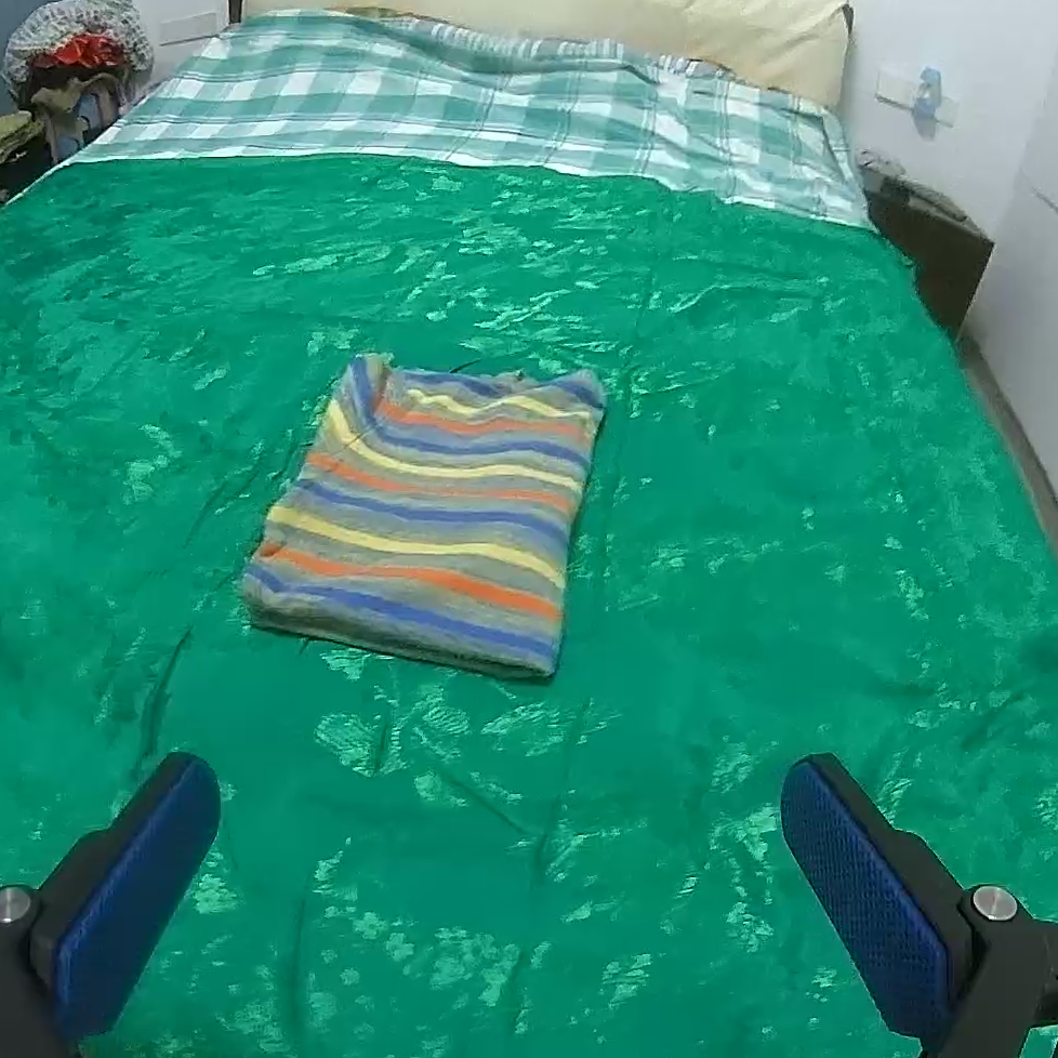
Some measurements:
In reality, the small striped garment is 0.180 meters wide.
The small striped garment appears at a camera distance of 0.405 meters.
Comparing the cream pillow and the green bedspread at column 501, row 953, the smaller distance from the camera belongs to the green bedspread.
